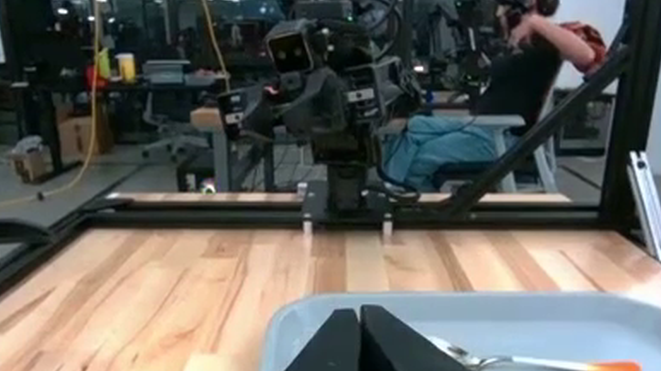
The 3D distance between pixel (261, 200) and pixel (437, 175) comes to 1.7 m.
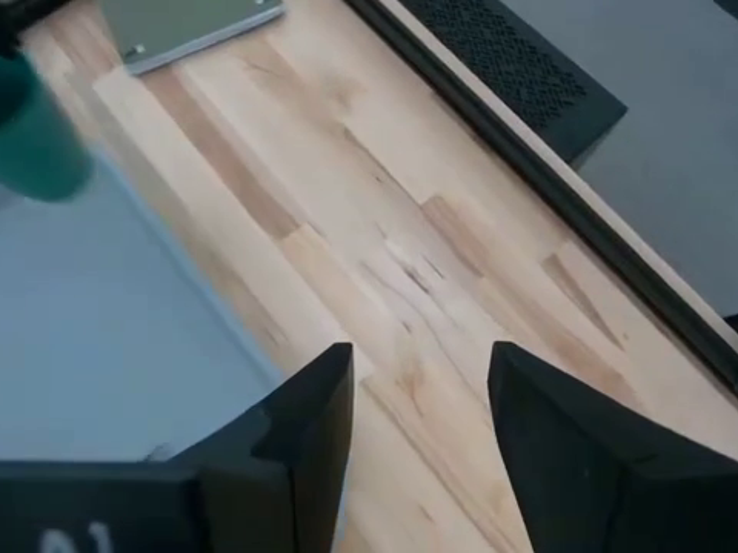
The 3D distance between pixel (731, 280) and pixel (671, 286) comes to 1.1 m.
